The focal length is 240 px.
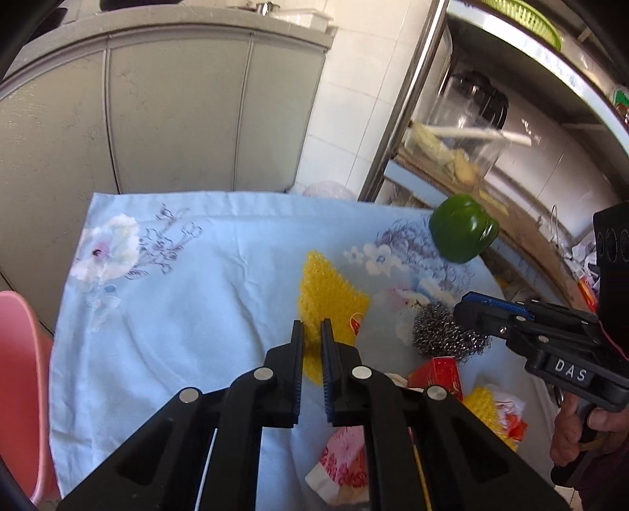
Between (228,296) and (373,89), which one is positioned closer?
(228,296)

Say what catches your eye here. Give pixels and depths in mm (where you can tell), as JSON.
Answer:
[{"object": "pink wrapper", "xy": [342, 460], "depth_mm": 99}, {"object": "yellow foam net", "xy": [326, 291]}, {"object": "flowered blue cloth", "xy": [189, 315], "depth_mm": 167}, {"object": "red packet", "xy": [436, 372], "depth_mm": 141}, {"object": "pink bin", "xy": [20, 374]}]

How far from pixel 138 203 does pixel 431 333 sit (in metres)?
0.313

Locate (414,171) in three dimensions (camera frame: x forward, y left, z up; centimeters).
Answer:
(41.1, -19.5, 18.3)

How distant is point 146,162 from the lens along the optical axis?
457 millimetres

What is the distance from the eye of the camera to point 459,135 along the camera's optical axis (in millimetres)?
415

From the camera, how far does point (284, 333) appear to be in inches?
7.06

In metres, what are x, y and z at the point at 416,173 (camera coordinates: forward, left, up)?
(0.410, -0.198, 0.178)

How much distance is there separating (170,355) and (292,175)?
3.469ft

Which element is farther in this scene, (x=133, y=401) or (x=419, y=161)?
(x=419, y=161)

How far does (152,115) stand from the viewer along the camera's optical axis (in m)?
0.387

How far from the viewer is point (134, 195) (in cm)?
21.3

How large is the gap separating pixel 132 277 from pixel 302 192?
3.419 feet

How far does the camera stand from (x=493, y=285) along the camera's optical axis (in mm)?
281

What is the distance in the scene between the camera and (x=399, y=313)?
0.721ft

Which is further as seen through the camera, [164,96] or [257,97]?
[257,97]

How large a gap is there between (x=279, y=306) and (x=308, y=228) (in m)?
0.097

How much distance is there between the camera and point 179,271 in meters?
0.188
